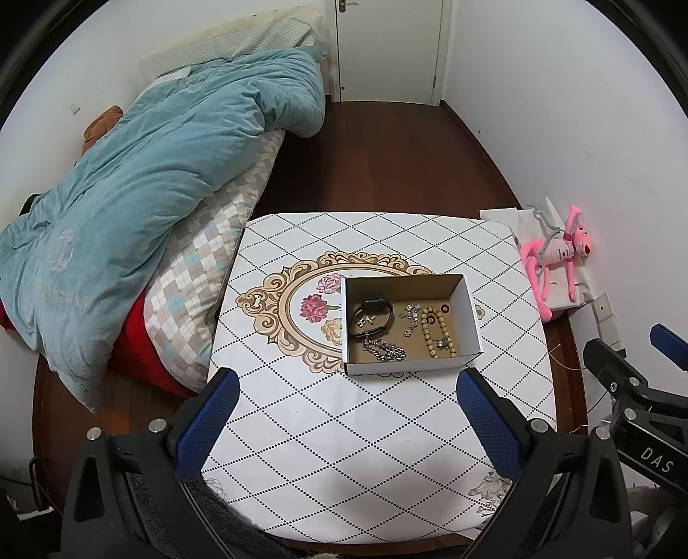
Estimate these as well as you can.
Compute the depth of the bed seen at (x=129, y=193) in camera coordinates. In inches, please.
12.7 inches
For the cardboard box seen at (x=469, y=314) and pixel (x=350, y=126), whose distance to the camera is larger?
pixel (x=350, y=126)
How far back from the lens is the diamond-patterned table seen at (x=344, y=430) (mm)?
323 millimetres
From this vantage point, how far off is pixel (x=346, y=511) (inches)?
10.4 inches
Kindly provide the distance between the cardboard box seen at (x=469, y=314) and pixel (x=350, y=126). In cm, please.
170.2 centimetres
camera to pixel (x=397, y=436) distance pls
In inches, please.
12.4 inches
